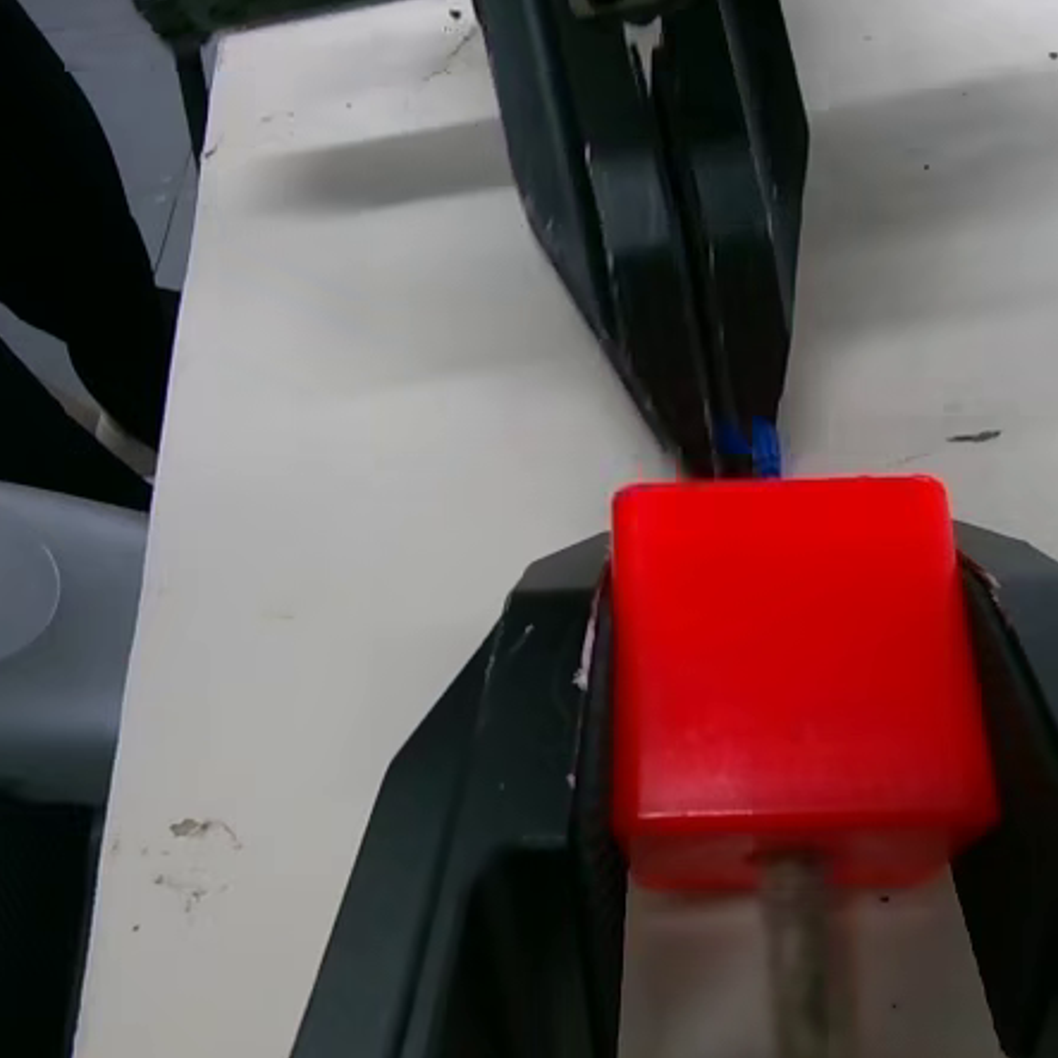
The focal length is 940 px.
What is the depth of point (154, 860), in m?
0.094
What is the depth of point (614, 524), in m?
0.082
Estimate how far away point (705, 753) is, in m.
0.069
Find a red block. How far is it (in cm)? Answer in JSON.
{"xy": [782, 672], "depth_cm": 7.3}
